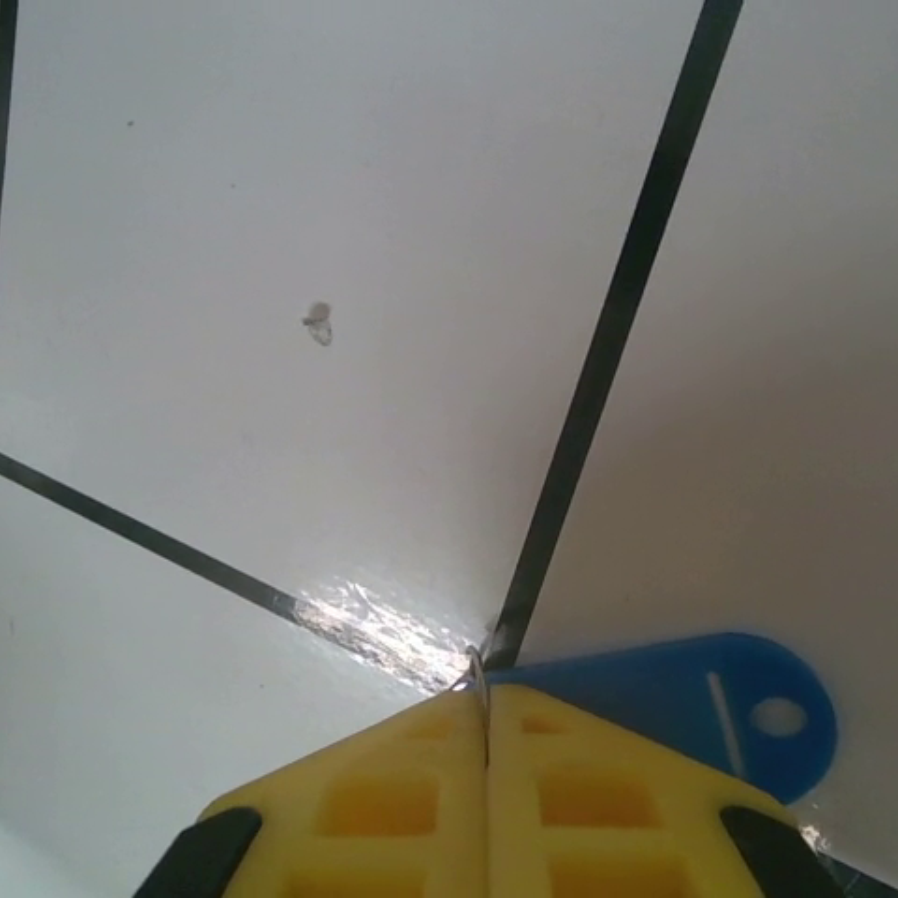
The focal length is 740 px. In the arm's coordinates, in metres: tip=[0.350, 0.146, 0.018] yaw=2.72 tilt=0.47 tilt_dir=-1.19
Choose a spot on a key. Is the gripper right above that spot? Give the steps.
Key: at (698, 702)
Where the gripper would land: (506, 701)
Gap right in the picture: about 0.024 m
Gap up in the picture: about 0.004 m
Picture right, in the arm's axes = (cos(yaw), sin(yaw)) = (cos(2.72), sin(2.72)) = (-0.912, 0.409)
Picture up, in the arm's axes = (-sin(yaw), cos(yaw)) = (-0.409, -0.912)
Move = gap right * picture right + gap up * picture up = 0.024 * (-0.912, 0.409) + 0.004 * (-0.409, -0.912) = (-0.024, 0.006) m
Target = tip + move = (0.350, 0.146) + (-0.024, 0.006) = (0.326, 0.152) m
Length of the move = sqrt((-0.024)^2 + 0.006^2) = 0.025 m
Lined up (within 0.02 m)? 0.025 >= 0.02, so no
